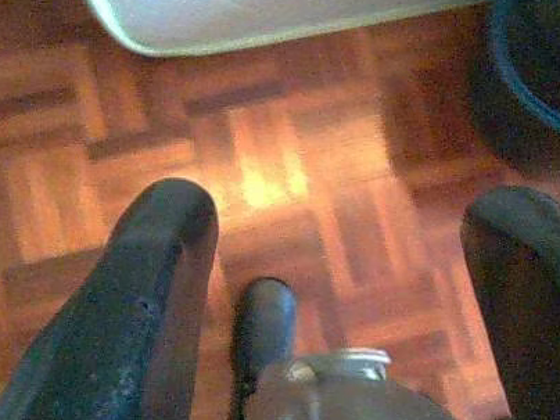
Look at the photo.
Question: Where along the depth axis is the point at (144,36), counting from the camera?
A: 75.5 inches
B: 42.5 inches
C: 133.9 inches
D: 24.0 inches
Answer: D

Question: please estimate depth for the point at (140,81)
A: 8.5 inches
B: 12.5 inches
C: 26.7 inches
D: 18.2 inches
Answer: C

Question: Tell me if the point at (70,171) is nearer to the camera than 60 inches.
A: No
B: Yes
Answer: B

Question: the depth at the point at (176,121)?
A: 26.6 inches
B: 54.1 inches
Answer: A

Question: distance camera the point at (277,137)
A: 26.8 inches
B: 51.2 inches
C: 97.6 inches
Answer: A

